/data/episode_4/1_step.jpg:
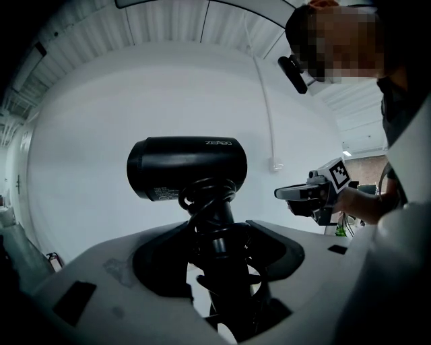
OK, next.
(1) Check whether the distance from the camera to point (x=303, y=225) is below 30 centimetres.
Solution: No.
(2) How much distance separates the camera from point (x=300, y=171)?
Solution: About 64.0 centimetres.
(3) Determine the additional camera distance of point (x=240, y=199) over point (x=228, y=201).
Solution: About 42.4 centimetres.
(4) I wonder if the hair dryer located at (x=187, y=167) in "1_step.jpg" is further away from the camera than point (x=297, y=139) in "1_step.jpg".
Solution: No.
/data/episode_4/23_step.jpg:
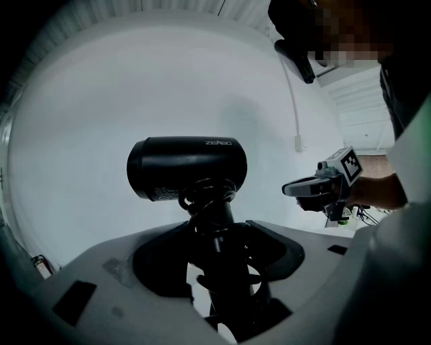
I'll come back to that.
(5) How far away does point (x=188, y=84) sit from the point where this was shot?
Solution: About 31.1 centimetres.
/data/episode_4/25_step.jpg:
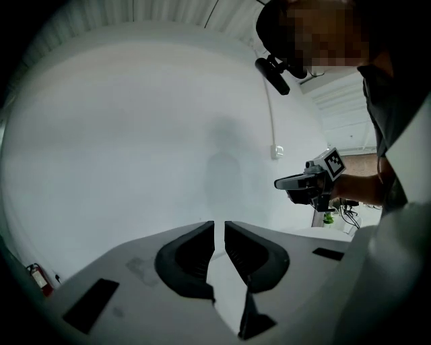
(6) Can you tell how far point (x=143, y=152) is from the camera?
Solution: About 34.8 centimetres.
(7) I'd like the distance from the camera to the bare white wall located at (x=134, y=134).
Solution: About 33.0 centimetres.
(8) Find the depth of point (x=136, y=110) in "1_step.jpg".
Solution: About 42.6 centimetres.
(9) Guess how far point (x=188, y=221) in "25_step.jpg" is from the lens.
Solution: About 42.0 centimetres.
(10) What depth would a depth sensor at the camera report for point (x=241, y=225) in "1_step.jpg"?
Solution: About 9.2 centimetres.
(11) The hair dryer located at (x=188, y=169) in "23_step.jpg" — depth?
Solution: About 10.6 centimetres.
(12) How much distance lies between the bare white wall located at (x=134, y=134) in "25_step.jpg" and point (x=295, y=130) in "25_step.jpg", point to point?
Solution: About 116.3 centimetres.
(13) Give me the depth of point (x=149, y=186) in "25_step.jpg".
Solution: About 35.8 centimetres.
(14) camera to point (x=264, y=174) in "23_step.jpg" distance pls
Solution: About 43.7 centimetres.
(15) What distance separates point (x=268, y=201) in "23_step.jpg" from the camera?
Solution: About 45.0 centimetres.
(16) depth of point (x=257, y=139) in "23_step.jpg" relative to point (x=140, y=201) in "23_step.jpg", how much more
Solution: About 13.0 centimetres.
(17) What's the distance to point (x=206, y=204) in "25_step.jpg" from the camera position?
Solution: About 45.3 centimetres.
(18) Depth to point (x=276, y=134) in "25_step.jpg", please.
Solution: About 63.5 centimetres.
